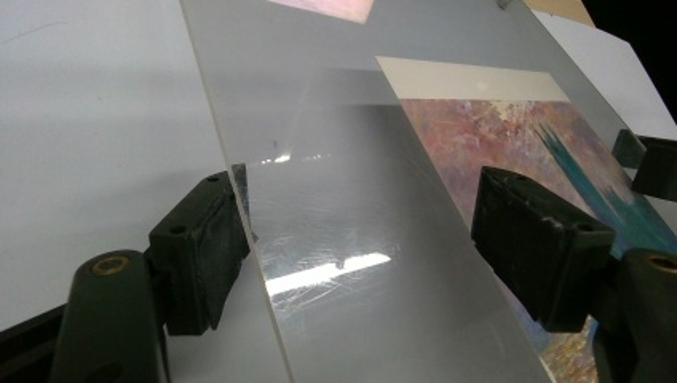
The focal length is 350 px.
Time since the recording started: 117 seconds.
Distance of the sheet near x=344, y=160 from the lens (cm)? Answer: The sheet near x=344, y=160 appears at a camera distance of 14.5cm.
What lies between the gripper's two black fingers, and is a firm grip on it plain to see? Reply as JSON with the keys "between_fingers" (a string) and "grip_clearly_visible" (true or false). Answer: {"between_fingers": "clear sheet", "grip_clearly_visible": false}
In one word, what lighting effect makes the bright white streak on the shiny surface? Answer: Glare
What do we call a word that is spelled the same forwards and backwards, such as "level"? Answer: It is called a palindrome.
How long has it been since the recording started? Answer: 117 seconds
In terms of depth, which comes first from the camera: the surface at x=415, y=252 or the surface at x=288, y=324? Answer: In this photo, of the surface at x=415, y=252 and the surface at x=288, y=324, the one closer to the camera is the surface at x=288, y=324.
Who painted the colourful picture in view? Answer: The photo doesn't show who painted it, so I can't tell.
